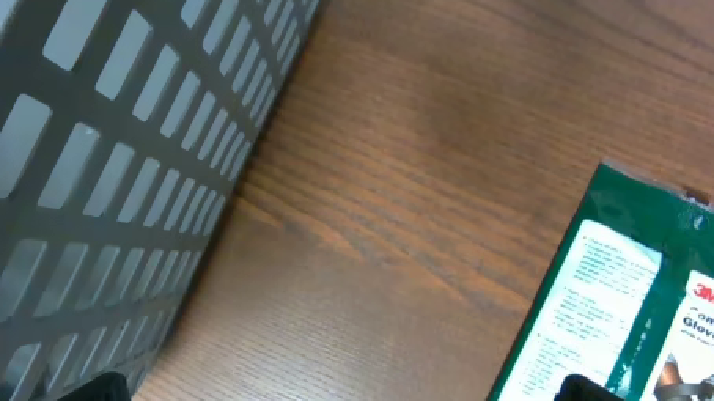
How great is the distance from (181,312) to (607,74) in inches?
13.05

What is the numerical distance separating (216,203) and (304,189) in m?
0.08

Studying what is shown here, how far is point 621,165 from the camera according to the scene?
13.46 inches

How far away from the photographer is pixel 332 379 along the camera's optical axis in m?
0.33

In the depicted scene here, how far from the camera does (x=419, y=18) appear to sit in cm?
36.8

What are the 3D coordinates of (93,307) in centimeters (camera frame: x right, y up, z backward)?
(-10.1, -4.1, -19.0)

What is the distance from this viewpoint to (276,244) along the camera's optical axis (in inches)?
13.72

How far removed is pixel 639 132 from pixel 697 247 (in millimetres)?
81

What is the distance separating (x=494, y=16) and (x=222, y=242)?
0.809 feet

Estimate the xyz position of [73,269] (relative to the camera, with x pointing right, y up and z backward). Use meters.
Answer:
(-0.095, -0.023, -0.165)

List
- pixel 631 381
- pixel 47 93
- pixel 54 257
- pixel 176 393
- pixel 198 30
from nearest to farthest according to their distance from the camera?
pixel 47 93
pixel 54 257
pixel 198 30
pixel 631 381
pixel 176 393

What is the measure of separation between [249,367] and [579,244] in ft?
0.76

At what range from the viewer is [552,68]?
0.36 m

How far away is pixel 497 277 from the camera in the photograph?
33.5 cm

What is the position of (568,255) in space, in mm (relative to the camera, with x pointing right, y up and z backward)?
(135, -35, -330)

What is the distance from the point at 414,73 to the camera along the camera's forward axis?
0.36 m

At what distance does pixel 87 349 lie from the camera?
20.2 cm

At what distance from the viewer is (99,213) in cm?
16.8

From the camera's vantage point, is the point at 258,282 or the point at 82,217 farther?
the point at 258,282

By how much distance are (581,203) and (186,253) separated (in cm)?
24.9

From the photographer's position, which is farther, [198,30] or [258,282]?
[258,282]

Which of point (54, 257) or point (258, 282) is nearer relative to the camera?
point (54, 257)

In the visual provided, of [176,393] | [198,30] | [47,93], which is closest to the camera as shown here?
[47,93]
